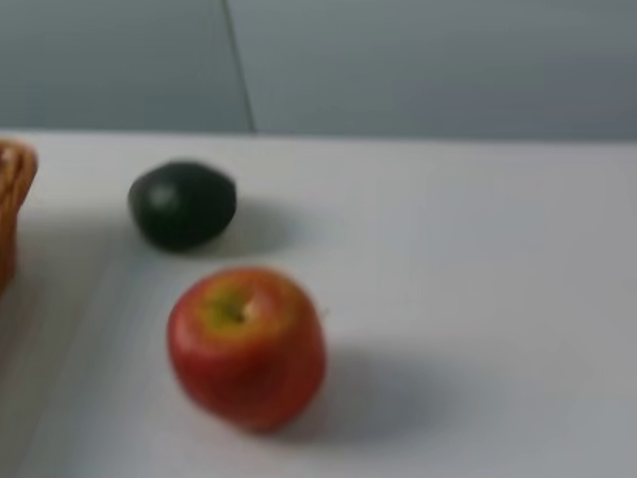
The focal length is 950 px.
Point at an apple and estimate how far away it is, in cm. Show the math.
Pixel: (245, 330)
Edge pixels: (218, 272), (279, 426)
Apparent span = sqrt((279 - 218)^2 + (426 - 272)^2) = 166 px
True span ≈ 8.2 cm
Distance = focal length * true span / apparent span = 950 * 8.2 / 166 = 46.9 cm
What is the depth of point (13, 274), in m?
0.571
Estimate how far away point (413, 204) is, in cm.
61.6
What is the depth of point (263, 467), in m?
0.472
